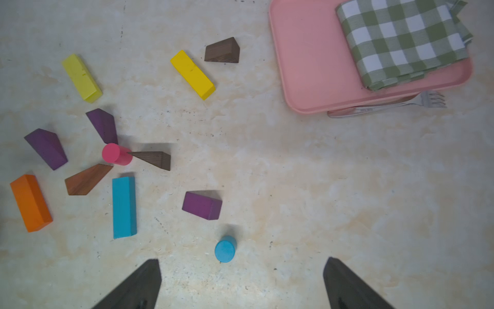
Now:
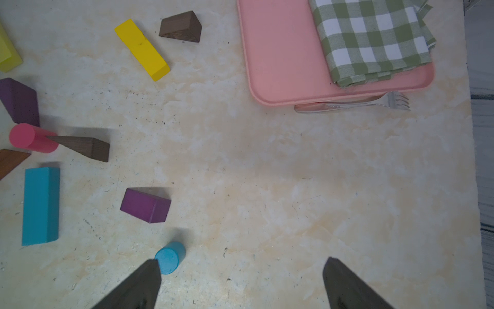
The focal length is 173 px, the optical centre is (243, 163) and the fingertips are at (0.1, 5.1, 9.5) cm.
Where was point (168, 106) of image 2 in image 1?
[215, 121]
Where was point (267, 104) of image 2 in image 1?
[302, 112]
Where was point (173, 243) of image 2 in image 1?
[227, 237]
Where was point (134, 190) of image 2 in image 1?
[192, 193]
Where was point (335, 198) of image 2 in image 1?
[371, 196]
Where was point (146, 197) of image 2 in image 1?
[203, 198]
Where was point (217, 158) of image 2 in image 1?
[259, 163]
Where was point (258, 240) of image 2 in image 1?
[300, 235]
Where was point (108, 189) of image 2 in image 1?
[172, 193]
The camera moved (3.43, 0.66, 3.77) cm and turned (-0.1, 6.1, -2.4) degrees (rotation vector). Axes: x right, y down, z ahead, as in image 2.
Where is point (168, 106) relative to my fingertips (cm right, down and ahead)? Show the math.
Match in image 1: (215, 121)
Lens distortion: small
Without the rotation = (215, 121) rotated by (0.1, -6.1, 2.4) degrees = (198, 118)
Parallax in x = 198 - 168 = 30 px
Pixels from centre = 198 - 243 = -45 px
Depth = (focal length · move right - pixels from centre · move ahead) / parallax = (173 · 3.43 - (-45) · 3.77) / 30 = (593.39 - (-169.65)) / 30 = 763.04 / 30 = 25.4 cm
Right of the camera ≈ -11.0 cm
Down from the camera ≈ -7.8 cm
Offset = (right, down, depth) - fingertips = (-11.0, -7.8, 25.4) - (0.1, 5.1, 9.5) = (-11.1, -12.9, 15.9) cm
Between the fingers? no
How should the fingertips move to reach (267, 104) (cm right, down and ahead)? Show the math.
Match in image 1: (302, 112)
Lens distortion: small
Without the rotation = (302, 112) rotated by (0.1, -6.1, 2.4) degrees = (284, 115)
Parallax in x = 284 - 267 = 17 px
Pixels from centre = 284 - 243 = 41 px
Depth = (focal length · move right - pixels from centre · move ahead) / parallax = (173 · 3.43 - 41 · 3.77) / 17 = (593.39 - 154.57) / 17 = 438.82 / 17 = 25.8 cm
Right of the camera ≈ 3.6 cm
Down from the camera ≈ -8.3 cm
Offset = (right, down, depth) - fingertips = (3.6, -8.3, 25.8) - (0.1, 5.1, 9.5) = (3.5, -13.4, 16.3) cm
Between the fingers? no
